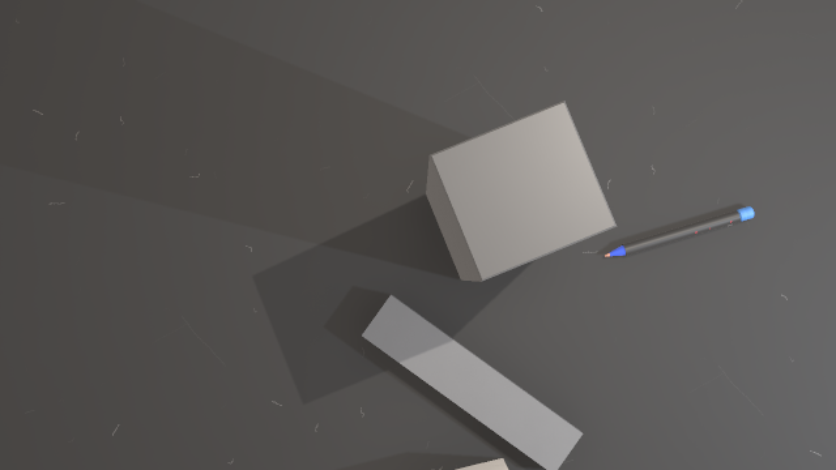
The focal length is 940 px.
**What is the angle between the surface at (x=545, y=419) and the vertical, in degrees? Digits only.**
89

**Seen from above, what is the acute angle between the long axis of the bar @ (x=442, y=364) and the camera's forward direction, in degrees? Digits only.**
54

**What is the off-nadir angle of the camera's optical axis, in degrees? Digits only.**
3

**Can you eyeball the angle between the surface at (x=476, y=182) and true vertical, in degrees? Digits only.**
90

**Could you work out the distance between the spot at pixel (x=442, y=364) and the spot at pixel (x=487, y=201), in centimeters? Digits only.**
19.1

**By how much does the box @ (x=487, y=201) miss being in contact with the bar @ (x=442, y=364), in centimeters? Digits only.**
3.2

